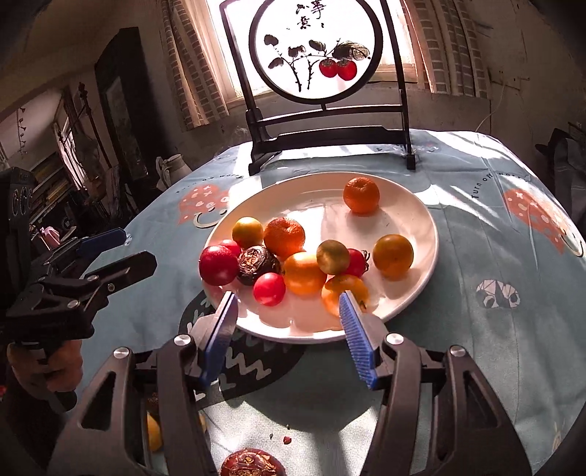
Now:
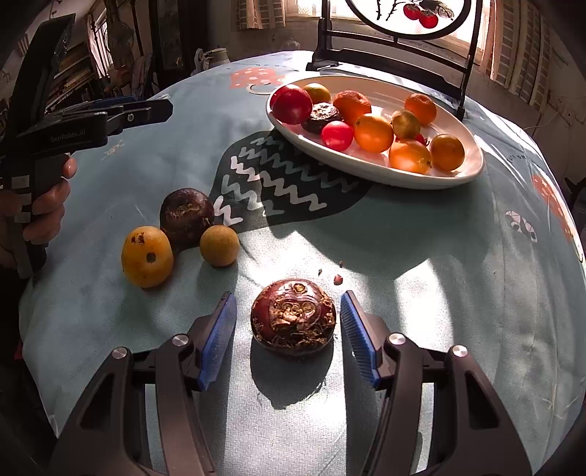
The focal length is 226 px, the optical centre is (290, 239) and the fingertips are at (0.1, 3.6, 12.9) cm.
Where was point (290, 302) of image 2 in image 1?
[243, 470]
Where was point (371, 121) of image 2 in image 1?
[297, 268]
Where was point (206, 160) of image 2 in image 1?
[167, 329]
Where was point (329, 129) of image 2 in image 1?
[258, 288]
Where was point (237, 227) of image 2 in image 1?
[202, 402]
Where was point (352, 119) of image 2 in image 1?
[282, 260]
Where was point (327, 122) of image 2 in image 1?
[257, 276]
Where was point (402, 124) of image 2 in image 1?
[326, 264]
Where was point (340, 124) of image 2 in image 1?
[269, 277]
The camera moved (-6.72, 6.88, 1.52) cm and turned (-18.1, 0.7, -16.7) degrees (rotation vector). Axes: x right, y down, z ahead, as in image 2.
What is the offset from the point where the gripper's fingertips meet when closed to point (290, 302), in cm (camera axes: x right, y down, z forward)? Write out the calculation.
Match in image 1: (243, 470)
Lens distortion: too large to triangulate
Estimated depth ≈ 10.6 cm
Right of the camera = (x - centre x) · depth / focal length = (290 - 290) · 10.6 / 226 = 0.0 cm
Down from the camera = (y - centre y) · depth / focal length = (302 - 239) · 10.6 / 226 = 3.0 cm
From the fingertips = (right, down, depth) - fingertips = (0.0, 3.0, 10.6) - (0.1, 3.6, 12.9) = (-0.1, -0.6, -2.3) cm
Between the fingers? maybe
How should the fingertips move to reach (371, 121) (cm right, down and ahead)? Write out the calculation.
Match in image 1: (297, 268)
Lens distortion: too large to triangulate
Estimated depth ≈ 17.0 cm
Right of the camera ≈ 7.2 cm
Down from the camera ≈ -10.4 cm
From the fingertips = (right, down, depth) - fingertips = (7.2, -10.4, 17.0) - (0.1, 3.6, 12.9) = (7.1, -14.0, 4.1) cm
Between the fingers? no
